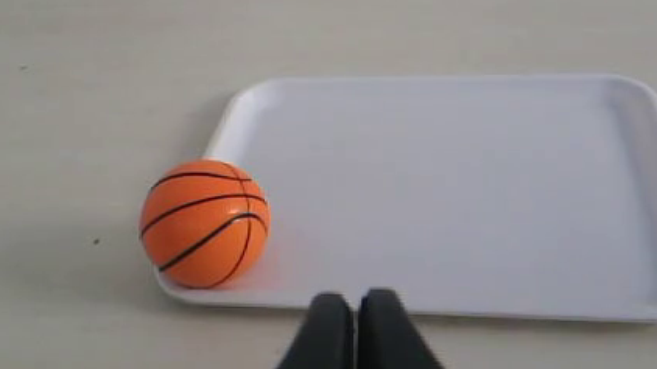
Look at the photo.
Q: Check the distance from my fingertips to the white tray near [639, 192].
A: 308 mm
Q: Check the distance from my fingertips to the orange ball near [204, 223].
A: 228 mm
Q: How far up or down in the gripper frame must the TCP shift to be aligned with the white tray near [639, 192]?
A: 88 mm down
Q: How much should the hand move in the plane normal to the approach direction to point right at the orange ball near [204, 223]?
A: 64 mm left, then 79 mm down
